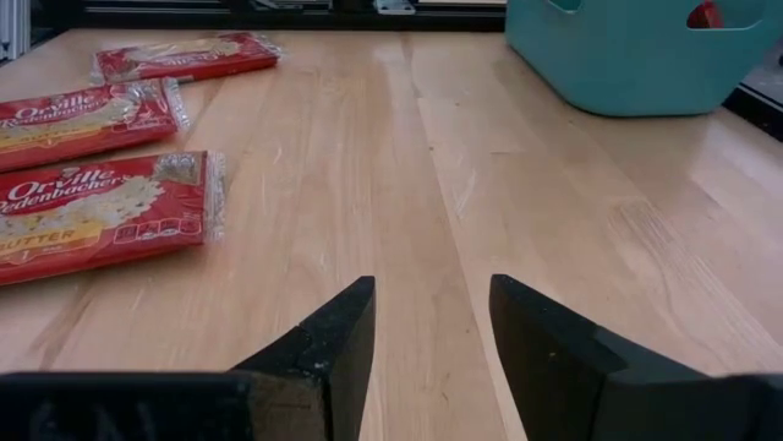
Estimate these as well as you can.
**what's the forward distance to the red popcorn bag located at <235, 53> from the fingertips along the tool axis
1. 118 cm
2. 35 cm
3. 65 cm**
2

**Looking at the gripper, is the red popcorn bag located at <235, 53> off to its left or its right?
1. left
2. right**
1

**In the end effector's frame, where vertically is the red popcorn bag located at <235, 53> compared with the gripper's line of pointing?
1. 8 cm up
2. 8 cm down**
1

